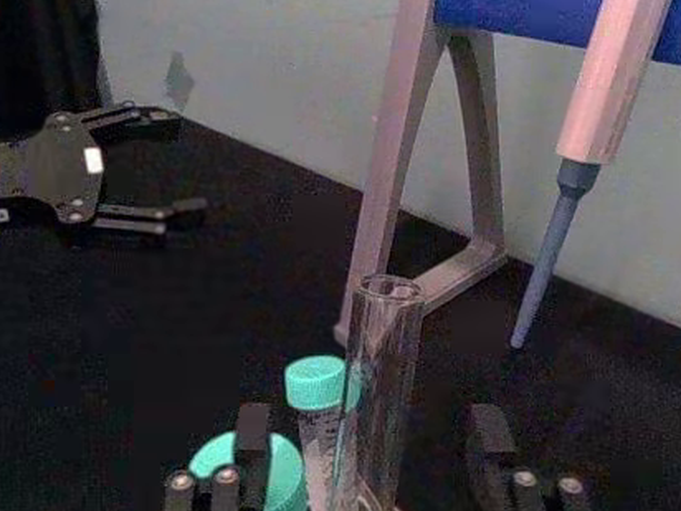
- point 584,439 camera distance: 36.2 cm.
- point 177,95 distance to camera: 83.0 cm.
- distance from point 678,450 to point 23,90: 94.5 cm.
- nearer the camera, point 291,415 or point 252,452: Point 252,452.
- depth reading for point 504,248: 53.2 cm.
- far object point 23,90 vs point 678,450: Point 23,90.
